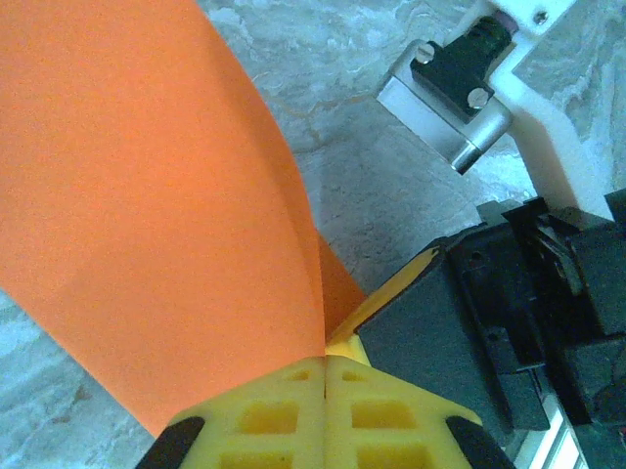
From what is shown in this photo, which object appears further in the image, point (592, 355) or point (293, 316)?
point (293, 316)

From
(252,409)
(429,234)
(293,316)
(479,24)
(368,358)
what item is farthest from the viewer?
(429,234)

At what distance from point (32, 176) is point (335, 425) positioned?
4.48 inches

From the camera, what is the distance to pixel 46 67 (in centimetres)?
11.8

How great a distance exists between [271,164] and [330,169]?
3.0 centimetres

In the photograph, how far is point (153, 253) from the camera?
12.9 cm

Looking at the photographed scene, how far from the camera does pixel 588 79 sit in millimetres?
316

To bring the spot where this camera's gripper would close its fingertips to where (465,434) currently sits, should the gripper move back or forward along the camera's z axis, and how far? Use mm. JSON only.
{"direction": "back", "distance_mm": 34}

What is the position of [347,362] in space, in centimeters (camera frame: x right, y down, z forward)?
(0.7, 2.9, 8.6)

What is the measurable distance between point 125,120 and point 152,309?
6.4cm

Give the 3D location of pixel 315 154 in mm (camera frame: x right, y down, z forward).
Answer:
(-1, -35, 169)

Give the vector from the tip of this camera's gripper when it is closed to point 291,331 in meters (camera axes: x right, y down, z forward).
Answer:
(-0.012, 0.003, 0.059)

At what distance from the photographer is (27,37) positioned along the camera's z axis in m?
0.12

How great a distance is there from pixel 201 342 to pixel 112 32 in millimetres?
111

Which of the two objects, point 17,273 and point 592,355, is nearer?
point 592,355

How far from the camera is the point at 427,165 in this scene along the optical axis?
20.6 cm

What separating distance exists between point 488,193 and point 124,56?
0.20 metres

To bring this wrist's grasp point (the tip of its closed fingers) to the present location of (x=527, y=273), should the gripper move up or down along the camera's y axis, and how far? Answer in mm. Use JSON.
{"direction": "up", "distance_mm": 24}

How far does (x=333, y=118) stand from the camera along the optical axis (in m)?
0.18

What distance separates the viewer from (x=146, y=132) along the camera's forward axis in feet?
0.43

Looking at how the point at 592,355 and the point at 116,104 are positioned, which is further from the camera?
the point at 116,104

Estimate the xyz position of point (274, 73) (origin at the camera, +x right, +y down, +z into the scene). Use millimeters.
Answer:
(-18, -68, 162)

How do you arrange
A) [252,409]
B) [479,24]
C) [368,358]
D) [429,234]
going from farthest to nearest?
1. [429,234]
2. [368,358]
3. [479,24]
4. [252,409]

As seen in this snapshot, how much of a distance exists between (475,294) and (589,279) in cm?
3.7

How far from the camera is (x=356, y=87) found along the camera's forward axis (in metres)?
0.18

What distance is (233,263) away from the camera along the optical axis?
143mm

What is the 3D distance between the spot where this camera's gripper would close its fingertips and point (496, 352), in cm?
5.7
